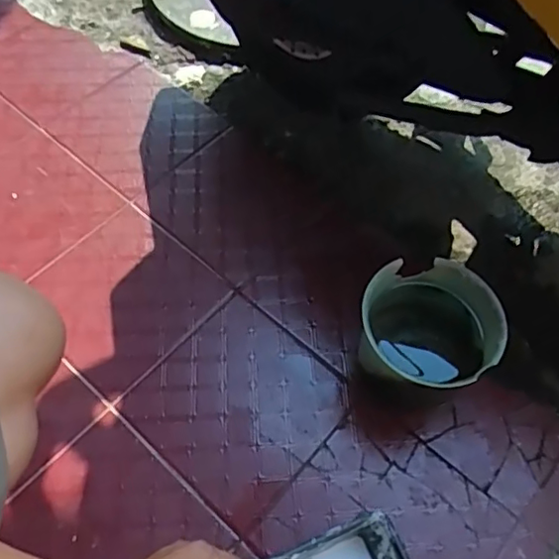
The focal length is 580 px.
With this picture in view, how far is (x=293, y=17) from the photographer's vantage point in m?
0.783

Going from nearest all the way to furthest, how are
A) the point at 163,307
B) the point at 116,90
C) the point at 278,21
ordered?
the point at 163,307 < the point at 278,21 < the point at 116,90

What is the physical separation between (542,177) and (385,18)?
34.8 centimetres

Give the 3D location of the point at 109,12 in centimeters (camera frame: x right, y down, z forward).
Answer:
(-31.3, -49.2, 106.1)

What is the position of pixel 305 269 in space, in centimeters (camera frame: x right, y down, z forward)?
(3.5, -1.4, 77.3)

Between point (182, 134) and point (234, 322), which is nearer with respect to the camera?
point (234, 322)

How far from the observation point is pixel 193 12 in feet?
3.186

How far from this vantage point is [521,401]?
0.652 metres

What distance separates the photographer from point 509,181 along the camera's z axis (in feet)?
2.799

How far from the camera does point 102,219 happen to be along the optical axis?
77.2cm

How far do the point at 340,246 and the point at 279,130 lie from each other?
0.206 meters

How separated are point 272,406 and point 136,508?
0.576 feet

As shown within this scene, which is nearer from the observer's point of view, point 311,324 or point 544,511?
point 544,511

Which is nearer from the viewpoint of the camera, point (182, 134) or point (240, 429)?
point (240, 429)

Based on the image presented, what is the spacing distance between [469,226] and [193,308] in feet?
1.322

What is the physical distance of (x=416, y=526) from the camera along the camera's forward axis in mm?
585

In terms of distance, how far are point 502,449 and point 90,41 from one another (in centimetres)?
87.7

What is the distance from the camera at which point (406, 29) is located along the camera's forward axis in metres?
0.691

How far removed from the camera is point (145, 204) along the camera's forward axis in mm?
775

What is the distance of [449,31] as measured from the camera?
0.713 meters

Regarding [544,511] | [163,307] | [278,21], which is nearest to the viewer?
[544,511]

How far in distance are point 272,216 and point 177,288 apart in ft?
0.586

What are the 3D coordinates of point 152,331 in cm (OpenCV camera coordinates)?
(-15.2, 6.2, 68.6)
